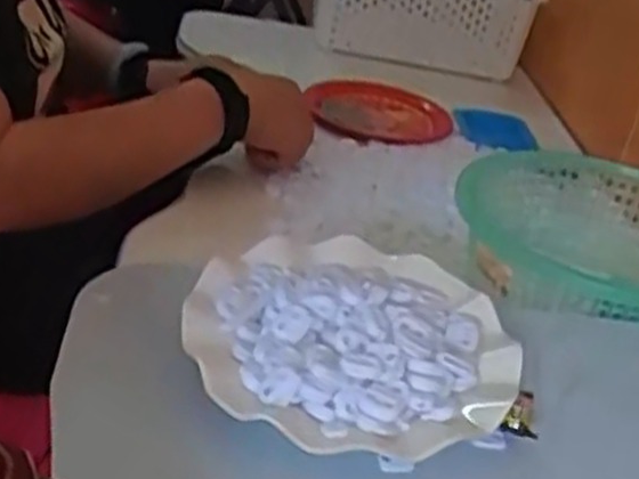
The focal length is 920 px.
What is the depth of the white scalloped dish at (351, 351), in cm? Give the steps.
Edges: (182, 319), (522, 368)
Real size ≈ 18.9 cm
Size in pixels = √((522 - 182)² + (368 - 319)²) = 344 px
Distance from the camera = focal length × real size / size in pixels = 920 × 18.9 / 344 = 50.5 cm
